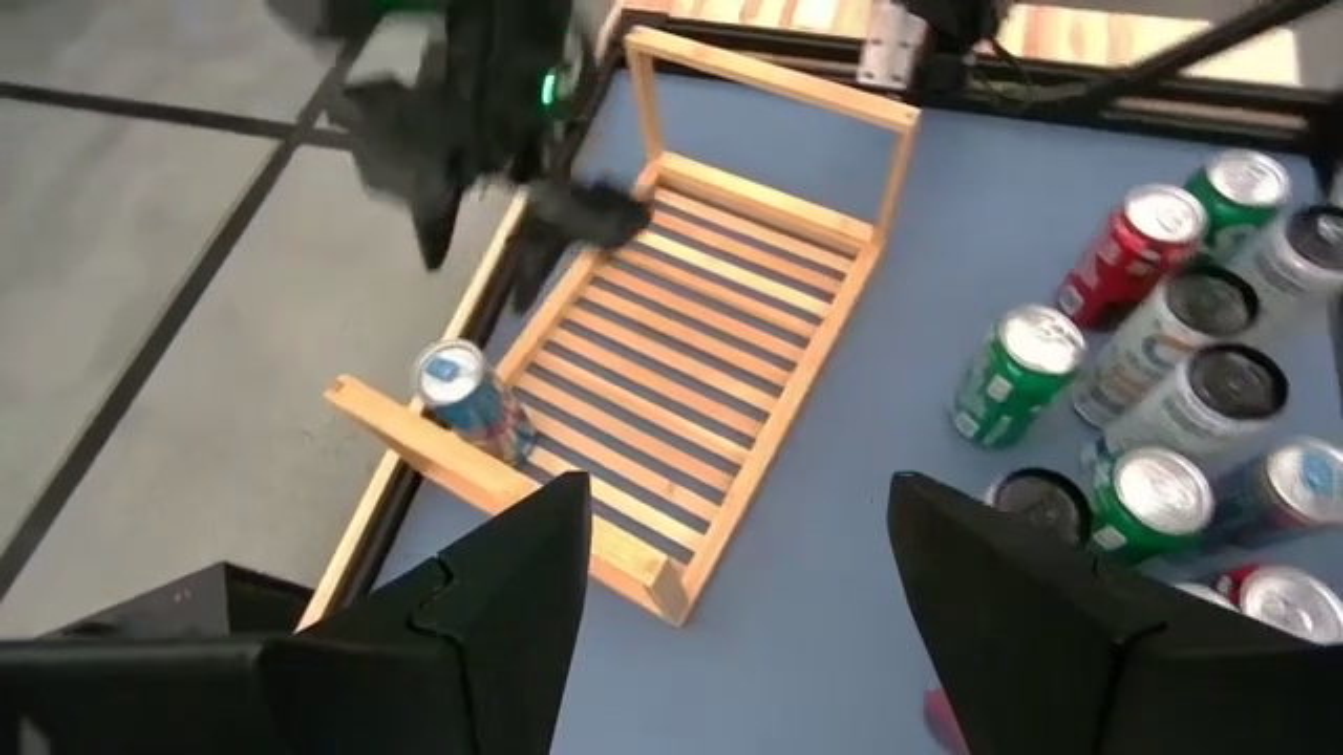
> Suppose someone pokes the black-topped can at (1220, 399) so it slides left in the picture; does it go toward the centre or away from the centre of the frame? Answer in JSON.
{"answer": "toward the centre"}
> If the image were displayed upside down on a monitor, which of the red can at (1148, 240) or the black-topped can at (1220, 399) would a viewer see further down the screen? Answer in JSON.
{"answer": "the red can"}
